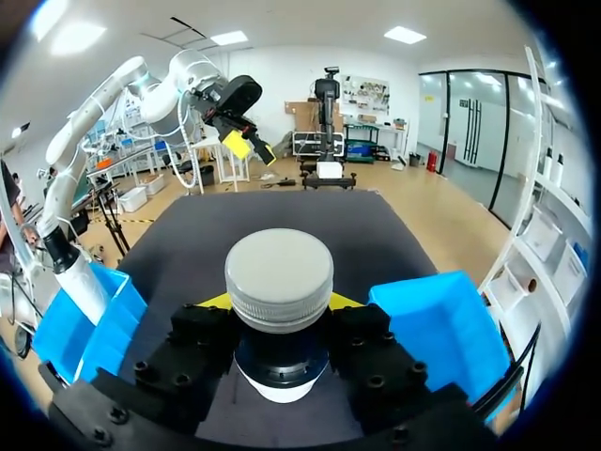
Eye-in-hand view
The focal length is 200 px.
[INFO] Euclidean distance point (384,139) to point (132,199) (feet): 16.0
[INFO] range to point (378,127) (feet): 11.5
[INFO] depth of point (384,139) (feet): 12.7
[INFO] point (154,286) observed depth (feet): 0.9
[INFO] point (132,199) camera depth (feet): 6.7
[INFO] camera depth of point (258,121) (feet): 12.5
[INFO] camera-to-point (278,126) distance (feet): 12.7
